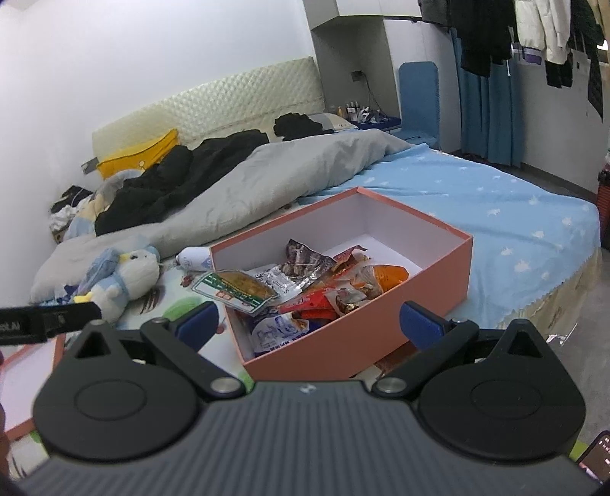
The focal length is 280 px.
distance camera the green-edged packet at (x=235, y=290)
39.4 centimeters.
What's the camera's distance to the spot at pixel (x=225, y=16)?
158.3 centimeters.
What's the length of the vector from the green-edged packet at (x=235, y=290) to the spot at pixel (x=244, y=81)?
189.7 centimeters.
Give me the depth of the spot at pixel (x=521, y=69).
141.7 centimeters.
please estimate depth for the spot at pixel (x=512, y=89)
151.3 centimeters.
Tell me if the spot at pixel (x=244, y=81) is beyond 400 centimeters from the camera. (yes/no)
No.
